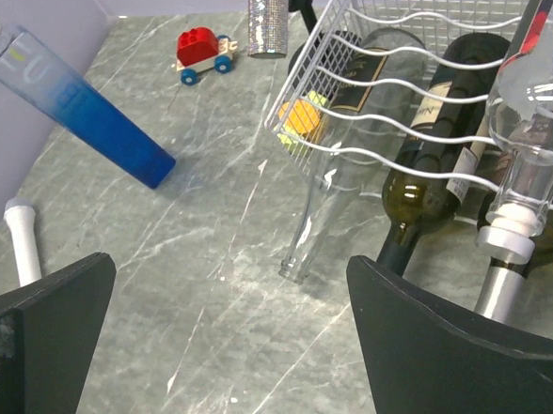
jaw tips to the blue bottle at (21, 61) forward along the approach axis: 12 inches
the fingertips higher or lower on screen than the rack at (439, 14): Lower
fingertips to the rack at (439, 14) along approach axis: 13 inches
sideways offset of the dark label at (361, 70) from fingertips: Right by 5 inches
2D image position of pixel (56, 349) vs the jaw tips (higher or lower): Lower
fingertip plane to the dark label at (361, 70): 13 inches
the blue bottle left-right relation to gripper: Left
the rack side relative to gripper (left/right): Right
